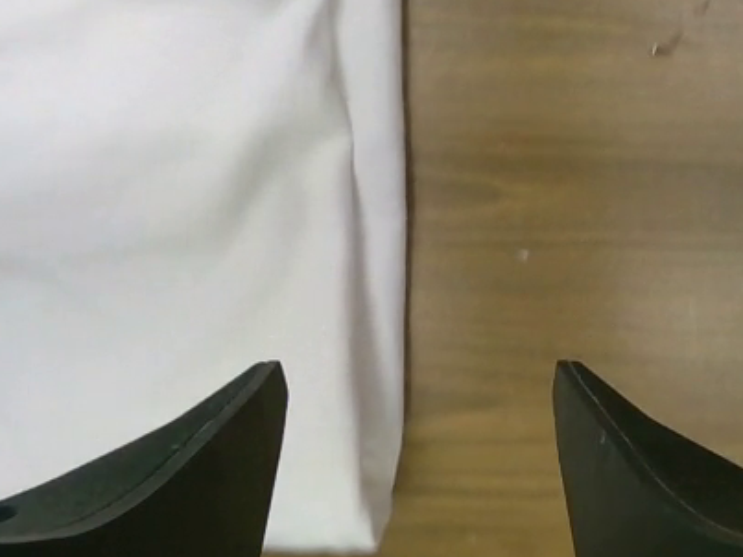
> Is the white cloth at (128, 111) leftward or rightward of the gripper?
left
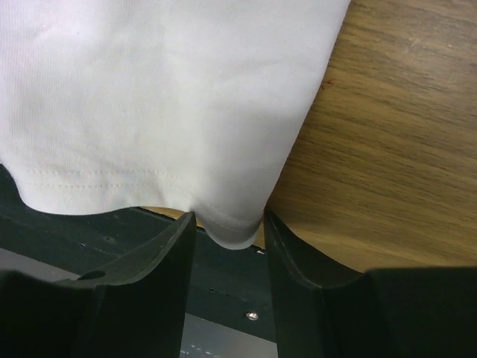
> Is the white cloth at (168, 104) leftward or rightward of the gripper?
left
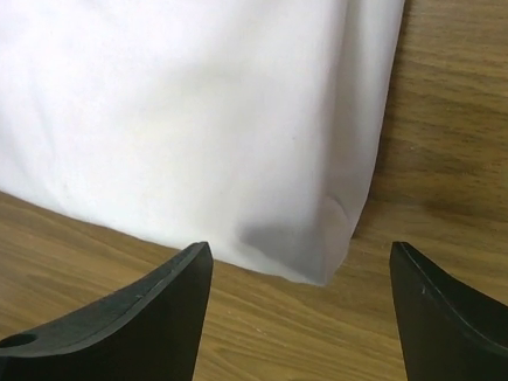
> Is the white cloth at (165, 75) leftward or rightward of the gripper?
left
